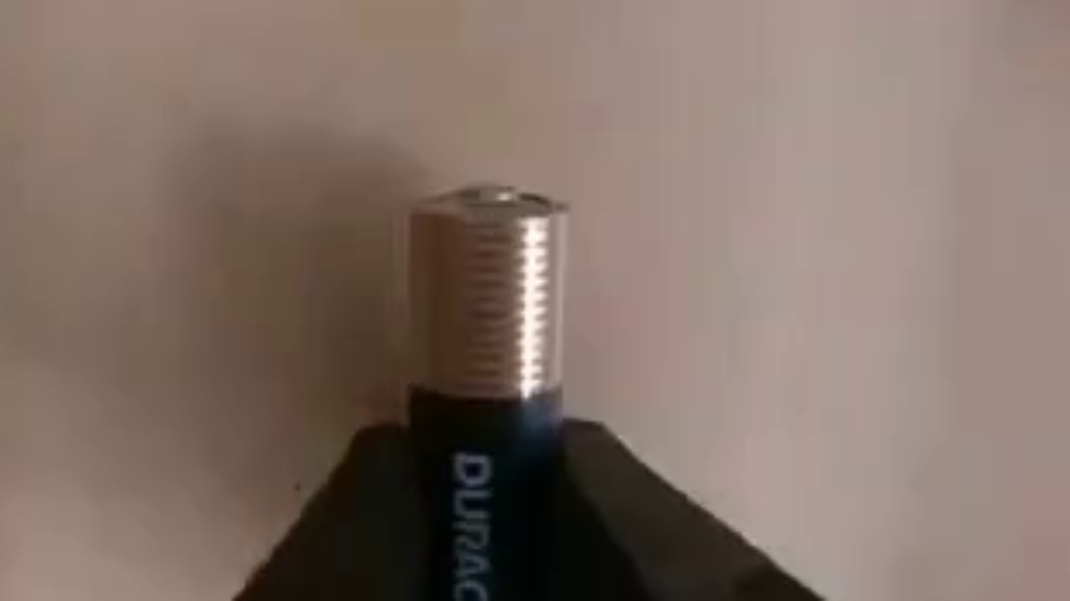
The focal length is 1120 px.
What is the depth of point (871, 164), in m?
0.11
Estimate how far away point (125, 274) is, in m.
0.11
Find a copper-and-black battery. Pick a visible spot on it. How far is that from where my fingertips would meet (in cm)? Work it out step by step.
Where the fingertips would meet: pixel (483, 479), depth ≈ 10.9 cm
Copper-and-black battery: pixel (481, 229), depth ≈ 8.9 cm
Ahead = object depth - fingertip depth = 8.9 - 10.9 = -2.0 cm
Right of the fingertips ≈ -0.2 cm
Down from the fingertips ≈ -2.3 cm
Total distance = sqrt(ahead^2 + right^2 + down^2) = sqrt((-2.0)^2 + (-0.2)^2 + (-2.3)^2) = 3.1 cm
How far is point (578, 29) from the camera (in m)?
0.10
